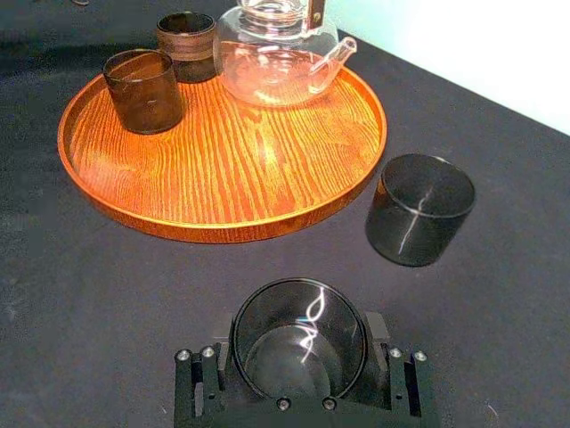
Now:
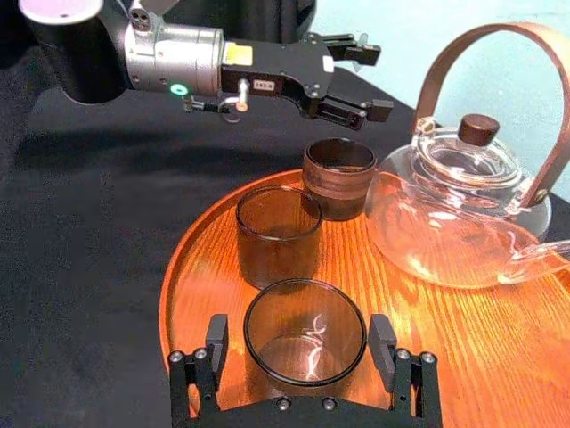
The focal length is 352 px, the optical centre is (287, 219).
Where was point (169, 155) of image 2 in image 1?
[31, 56]
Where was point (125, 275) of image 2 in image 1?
[23, 146]
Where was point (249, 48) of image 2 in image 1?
out of view
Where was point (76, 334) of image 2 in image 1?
out of view
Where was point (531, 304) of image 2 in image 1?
[338, 108]
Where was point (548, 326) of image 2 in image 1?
[346, 118]
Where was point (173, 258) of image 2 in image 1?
[62, 122]
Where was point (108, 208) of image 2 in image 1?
out of view
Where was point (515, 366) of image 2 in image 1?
[323, 141]
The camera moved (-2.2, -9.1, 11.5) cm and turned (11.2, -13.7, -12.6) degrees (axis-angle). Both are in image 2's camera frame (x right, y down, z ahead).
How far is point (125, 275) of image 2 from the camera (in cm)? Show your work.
In image 1: (23, 146)
Lens distortion: small
With the camera's turn undone = (23, 146) rotated by (-11.2, 13.7, 12.6) degrees = (153, 182)
Disparity in y = 182 - 275 = -93 px
Pixels from centre = 182 - 219 = -37 px
Depth = (focal length × move down - pixels from centre × move ahead) / disparity = (352 × (-9.1) - (-37) × 11.5) / (-93) = (-3203.2 - (-425.5)) / (-93) = -2777.7 / (-93) = 29.9 cm
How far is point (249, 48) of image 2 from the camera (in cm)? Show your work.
In image 1: out of view, so can't triangulate
Depth ≈ 31.1 cm
